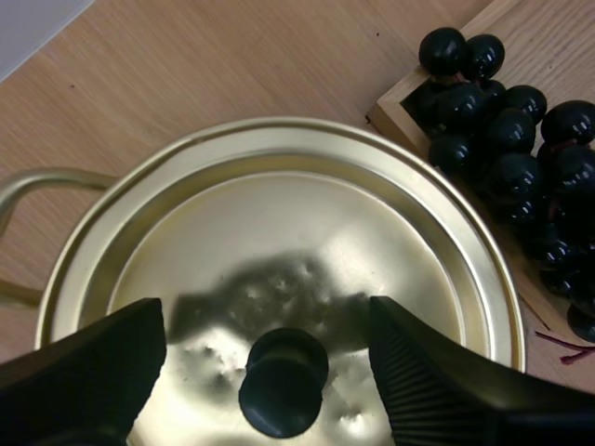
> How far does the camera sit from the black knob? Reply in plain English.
The distance between the camera and the black knob comes out to 10.0 cm.
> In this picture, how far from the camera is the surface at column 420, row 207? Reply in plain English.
The photo places the surface at column 420, row 207 at a depth of 13.0 cm.
